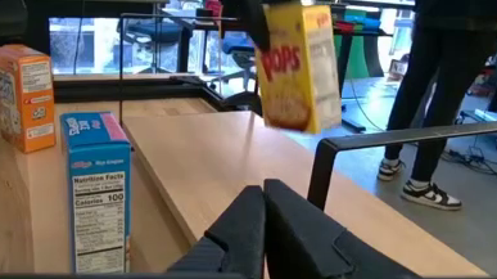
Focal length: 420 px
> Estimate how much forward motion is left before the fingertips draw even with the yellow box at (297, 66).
Looks like 300mm.
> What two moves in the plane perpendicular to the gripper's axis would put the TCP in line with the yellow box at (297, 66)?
Go 59mm to the right and 33mm down.
